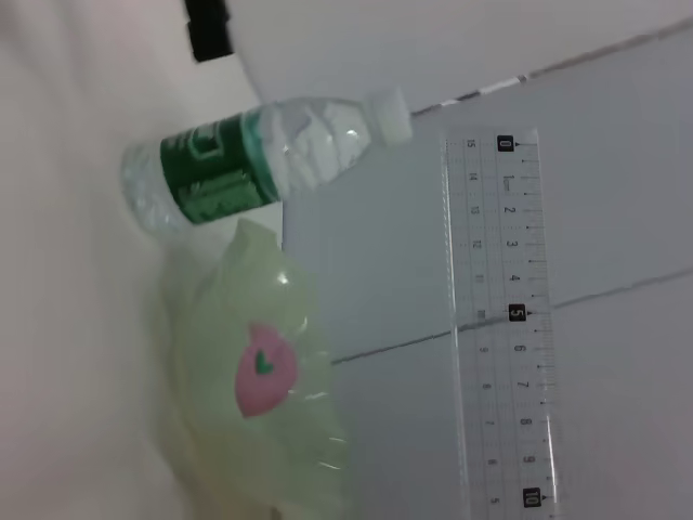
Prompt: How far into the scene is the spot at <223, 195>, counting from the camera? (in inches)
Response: Approximately 15.4in.

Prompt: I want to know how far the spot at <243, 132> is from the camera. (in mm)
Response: About 384mm.

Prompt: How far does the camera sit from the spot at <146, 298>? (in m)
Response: I'd estimate 0.387m.

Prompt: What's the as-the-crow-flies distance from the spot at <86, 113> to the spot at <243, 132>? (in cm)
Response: That's roughly 9.0cm.

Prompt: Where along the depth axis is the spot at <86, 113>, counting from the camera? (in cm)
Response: It's roughly 38.2cm from the lens.

